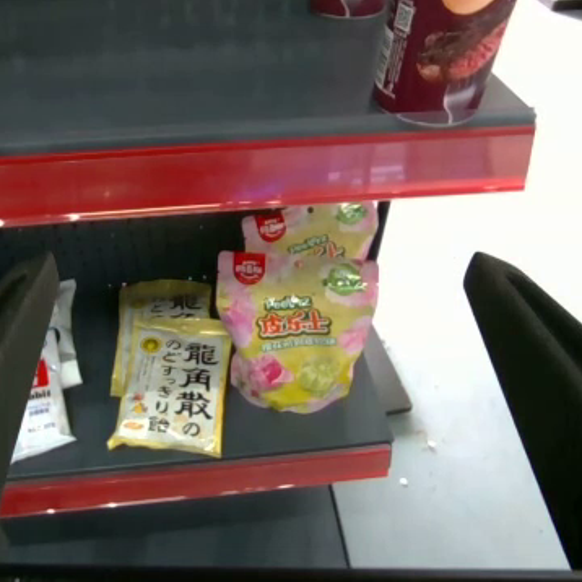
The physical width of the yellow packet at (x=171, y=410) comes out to 12cm.
